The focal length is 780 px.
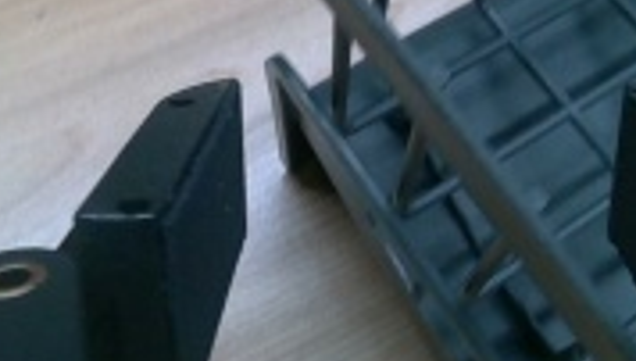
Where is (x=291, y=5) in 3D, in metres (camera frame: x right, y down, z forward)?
(-0.007, -0.049, 0.215)

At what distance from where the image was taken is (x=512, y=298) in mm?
169

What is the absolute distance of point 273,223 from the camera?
0.628 ft

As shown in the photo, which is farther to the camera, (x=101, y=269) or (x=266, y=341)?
(x=266, y=341)

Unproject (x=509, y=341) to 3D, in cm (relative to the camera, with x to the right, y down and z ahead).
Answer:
(4.1, 3.4, 16.7)

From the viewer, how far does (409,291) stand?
172 millimetres

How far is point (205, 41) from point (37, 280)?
14.8 cm

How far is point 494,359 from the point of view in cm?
14.3

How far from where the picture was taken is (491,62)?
202 millimetres

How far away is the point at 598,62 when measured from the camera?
201 millimetres

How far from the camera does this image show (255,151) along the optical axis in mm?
198

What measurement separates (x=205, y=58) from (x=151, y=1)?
0.080 feet

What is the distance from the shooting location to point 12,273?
71 millimetres

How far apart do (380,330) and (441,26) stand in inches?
3.26

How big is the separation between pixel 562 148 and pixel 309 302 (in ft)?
0.24

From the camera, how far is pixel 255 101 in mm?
204

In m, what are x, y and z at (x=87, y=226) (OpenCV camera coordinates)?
(-0.022, 0.004, 0.075)

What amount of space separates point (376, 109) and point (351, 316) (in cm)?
4.9
